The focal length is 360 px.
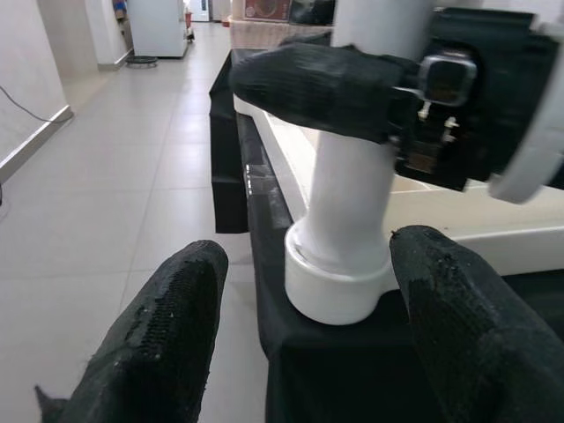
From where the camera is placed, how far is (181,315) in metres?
0.069

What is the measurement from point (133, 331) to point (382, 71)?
0.090 metres

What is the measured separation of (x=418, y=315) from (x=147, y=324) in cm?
5.5

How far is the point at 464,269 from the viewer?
7.0cm

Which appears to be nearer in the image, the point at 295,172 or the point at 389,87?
the point at 389,87

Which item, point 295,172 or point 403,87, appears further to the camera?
point 295,172

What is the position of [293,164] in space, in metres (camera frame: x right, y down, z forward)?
(0.003, -0.038, 0.287)

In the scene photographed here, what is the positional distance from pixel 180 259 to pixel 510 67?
3.71 inches

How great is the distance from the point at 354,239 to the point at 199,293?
103mm

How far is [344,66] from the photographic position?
105mm

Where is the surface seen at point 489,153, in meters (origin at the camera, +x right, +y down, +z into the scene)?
(0.055, -0.016, 0.101)

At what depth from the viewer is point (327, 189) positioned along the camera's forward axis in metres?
0.159

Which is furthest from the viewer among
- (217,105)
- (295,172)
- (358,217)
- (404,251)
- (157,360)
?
(217,105)

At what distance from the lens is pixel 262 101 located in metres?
0.116

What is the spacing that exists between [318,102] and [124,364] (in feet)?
0.273

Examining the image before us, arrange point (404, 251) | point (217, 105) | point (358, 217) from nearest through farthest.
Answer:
point (404, 251) → point (358, 217) → point (217, 105)

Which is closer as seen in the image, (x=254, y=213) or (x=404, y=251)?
(x=404, y=251)

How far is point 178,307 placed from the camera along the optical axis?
0.070 m

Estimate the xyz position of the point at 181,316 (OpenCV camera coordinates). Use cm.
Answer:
(-2.1, 2.0, 6.9)

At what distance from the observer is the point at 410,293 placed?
0.083 metres

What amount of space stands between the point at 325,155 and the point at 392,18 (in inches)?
2.23

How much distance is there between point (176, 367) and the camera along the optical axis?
0.065 metres

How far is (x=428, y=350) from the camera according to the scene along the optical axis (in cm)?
7.4
